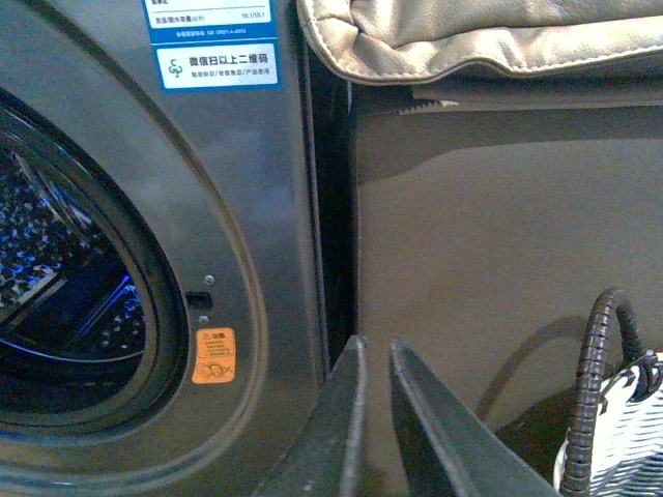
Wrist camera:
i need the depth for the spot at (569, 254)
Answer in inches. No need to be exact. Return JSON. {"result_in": 11}
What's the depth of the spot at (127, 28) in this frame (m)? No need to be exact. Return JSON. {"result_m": 0.21}
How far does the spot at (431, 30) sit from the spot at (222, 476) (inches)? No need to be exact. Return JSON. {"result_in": 16}
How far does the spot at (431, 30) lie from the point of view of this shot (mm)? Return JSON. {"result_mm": 205}
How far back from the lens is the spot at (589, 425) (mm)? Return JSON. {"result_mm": 189}
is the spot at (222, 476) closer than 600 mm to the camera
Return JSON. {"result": true}
